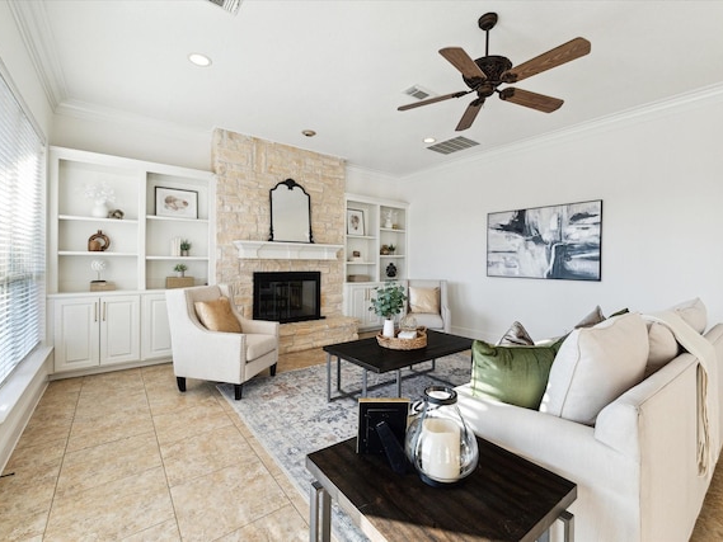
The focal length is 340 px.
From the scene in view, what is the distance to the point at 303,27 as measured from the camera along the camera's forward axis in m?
2.33

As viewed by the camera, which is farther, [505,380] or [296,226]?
[296,226]

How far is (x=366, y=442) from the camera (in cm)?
117

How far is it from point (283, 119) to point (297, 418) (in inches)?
123

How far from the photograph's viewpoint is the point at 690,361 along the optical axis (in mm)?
1452

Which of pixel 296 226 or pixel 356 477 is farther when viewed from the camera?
pixel 296 226

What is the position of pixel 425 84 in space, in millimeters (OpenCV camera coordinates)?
(558, -1657, 3050)

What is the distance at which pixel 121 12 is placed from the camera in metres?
2.18

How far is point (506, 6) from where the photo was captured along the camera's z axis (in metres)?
2.15

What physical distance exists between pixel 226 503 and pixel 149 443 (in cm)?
87

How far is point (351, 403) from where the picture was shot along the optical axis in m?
2.84

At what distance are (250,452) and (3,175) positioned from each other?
93.7 inches

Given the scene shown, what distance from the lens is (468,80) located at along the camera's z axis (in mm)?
2323

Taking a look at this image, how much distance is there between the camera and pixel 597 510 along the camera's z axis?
1076 millimetres

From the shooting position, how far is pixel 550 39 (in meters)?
2.46

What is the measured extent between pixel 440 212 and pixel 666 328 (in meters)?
4.22

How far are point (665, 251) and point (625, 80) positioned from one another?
5.49 ft

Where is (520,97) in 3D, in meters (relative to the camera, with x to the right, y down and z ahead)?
(1.10, -1.21, 2.42)

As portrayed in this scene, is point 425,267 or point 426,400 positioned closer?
point 426,400

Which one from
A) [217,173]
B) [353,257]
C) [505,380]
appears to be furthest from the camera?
[353,257]

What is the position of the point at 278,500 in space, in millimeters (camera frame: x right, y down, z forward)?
(-414, 1147, 1687)

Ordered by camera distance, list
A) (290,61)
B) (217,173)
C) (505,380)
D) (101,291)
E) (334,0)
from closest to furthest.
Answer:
(505,380) < (334,0) < (290,61) < (101,291) < (217,173)

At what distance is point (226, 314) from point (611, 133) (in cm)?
444
